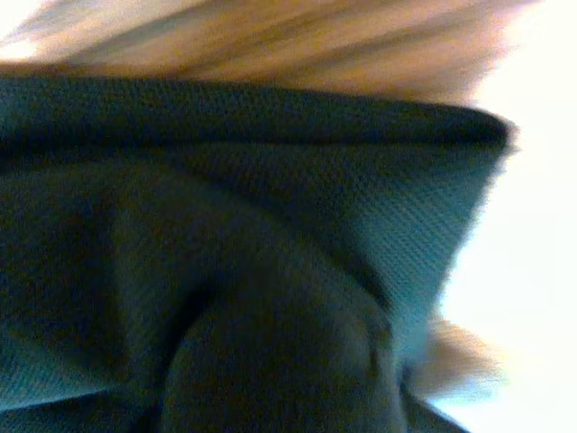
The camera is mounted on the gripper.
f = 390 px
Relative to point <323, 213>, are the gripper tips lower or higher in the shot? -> The gripper tips are lower in the shot.
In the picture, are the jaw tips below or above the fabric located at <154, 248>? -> In the picture, the jaw tips are below the fabric located at <154, 248>.
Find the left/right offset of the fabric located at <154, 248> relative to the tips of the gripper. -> From here, 17 millimeters left.
